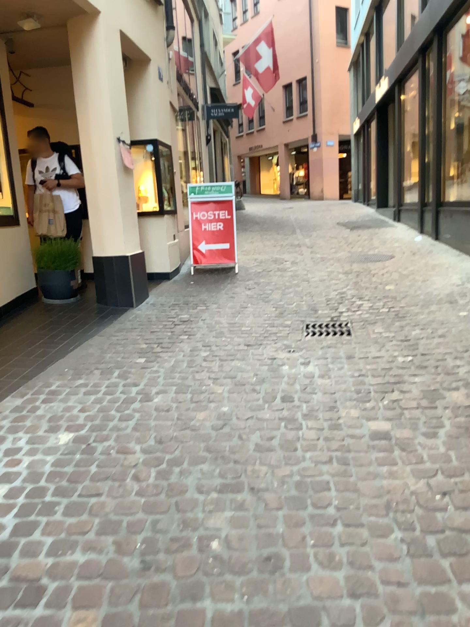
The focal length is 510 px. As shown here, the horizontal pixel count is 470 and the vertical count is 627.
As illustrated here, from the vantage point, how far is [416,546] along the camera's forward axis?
5.72 feet

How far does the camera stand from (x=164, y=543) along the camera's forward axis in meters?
1.81

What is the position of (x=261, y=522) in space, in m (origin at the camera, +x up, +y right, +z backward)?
(-0.79, 0.10, -1.90)

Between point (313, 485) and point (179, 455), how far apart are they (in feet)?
2.11

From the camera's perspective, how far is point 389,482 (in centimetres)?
210

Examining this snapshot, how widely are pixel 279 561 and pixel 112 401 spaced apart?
5.15 feet

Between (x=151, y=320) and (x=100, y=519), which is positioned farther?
(x=151, y=320)

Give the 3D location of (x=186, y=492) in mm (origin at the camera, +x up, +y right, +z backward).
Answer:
(-759, -196, -2104)

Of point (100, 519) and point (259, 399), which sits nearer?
point (100, 519)

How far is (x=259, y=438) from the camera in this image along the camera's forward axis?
2.51m

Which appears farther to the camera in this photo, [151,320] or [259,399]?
[151,320]

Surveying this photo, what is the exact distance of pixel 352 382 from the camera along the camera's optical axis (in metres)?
3.11

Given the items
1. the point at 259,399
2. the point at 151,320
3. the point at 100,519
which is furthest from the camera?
the point at 151,320

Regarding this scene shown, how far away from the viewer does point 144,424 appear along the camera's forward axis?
8.88 ft

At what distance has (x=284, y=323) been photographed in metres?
4.42

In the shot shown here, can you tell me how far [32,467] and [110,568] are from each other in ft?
2.68

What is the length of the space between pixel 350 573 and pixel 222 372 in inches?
72.7

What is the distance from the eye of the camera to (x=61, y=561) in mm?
1749

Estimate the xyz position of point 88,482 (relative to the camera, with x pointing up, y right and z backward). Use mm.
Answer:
(-751, -623, -2199)

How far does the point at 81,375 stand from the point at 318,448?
1767 millimetres

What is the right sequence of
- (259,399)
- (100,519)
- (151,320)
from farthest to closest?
(151,320) → (259,399) → (100,519)

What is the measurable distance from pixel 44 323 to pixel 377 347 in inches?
113

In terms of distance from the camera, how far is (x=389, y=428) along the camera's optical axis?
8.30ft
